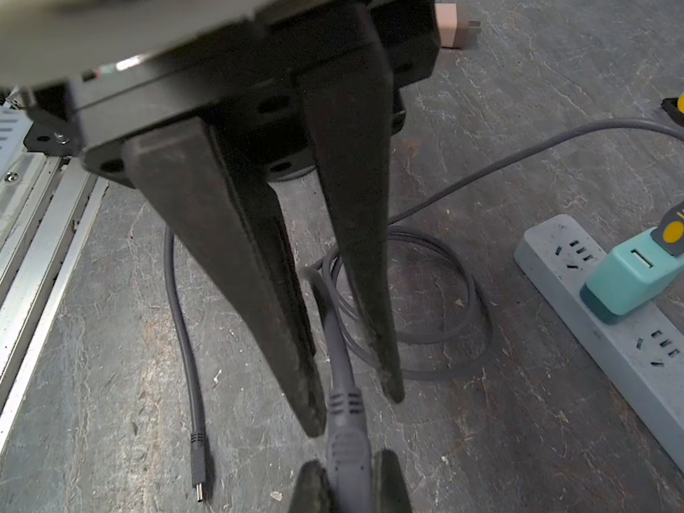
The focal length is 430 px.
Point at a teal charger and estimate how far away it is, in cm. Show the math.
Location: (637, 269)
Endpoints: (610, 251), (655, 295)
Size in the image = √((655 - 610)² + (295 - 251)²) = 63 px
Physical size ≈ 3.3 cm
Depth = focal length · physical size / size in the image = 430 · 3.3 / 63 = 22.5 cm
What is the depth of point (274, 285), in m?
0.103
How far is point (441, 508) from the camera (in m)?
0.235
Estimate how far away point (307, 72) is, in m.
0.093
